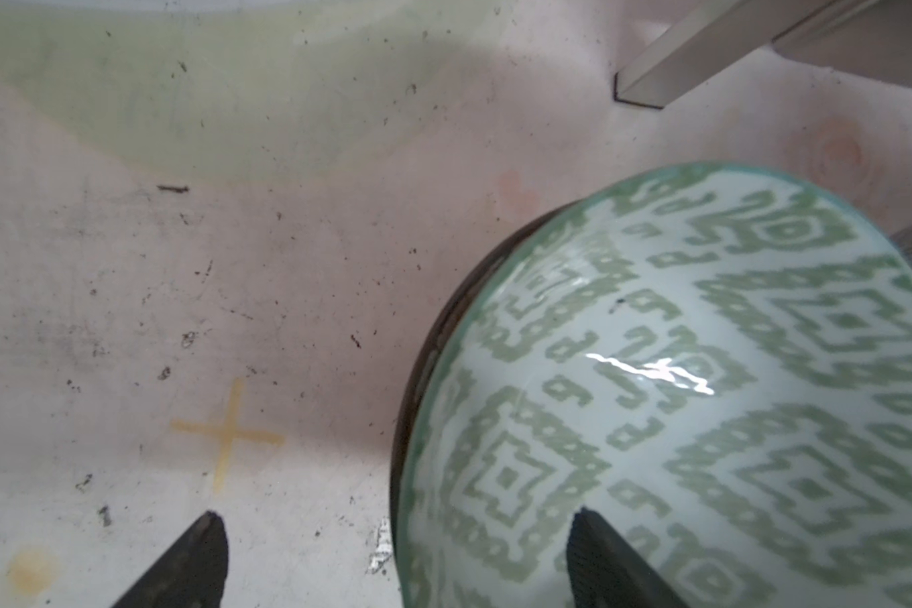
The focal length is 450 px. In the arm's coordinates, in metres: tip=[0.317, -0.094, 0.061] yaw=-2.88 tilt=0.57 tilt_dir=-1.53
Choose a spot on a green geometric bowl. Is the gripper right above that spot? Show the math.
Green geometric bowl: at (714, 399)
Where the gripper would land: (397, 546)
Offset right in the image ≈ 0.095 m
Offset up in the image ≈ 0.023 m
Image right, in the arm's axes = (cos(yaw), sin(yaw)) = (cos(-2.88), sin(-2.88)) = (-0.966, -0.259)
Image up, in the arm's axes = (-sin(yaw), cos(yaw)) = (0.259, -0.966)
Move = offset right · image right + offset up · image up = 0.095 · (-0.966, -0.259) + 0.023 · (0.259, -0.966) = (-0.086, -0.047) m
Target = tip + move = (0.317, -0.094) + (-0.086, -0.047) = (0.231, -0.141) m
Length of the move = √((-0.086)² + (-0.047)²) = 0.098 m
Lined up (within 0.02 m)? 0.098 ≥ 0.02, so no
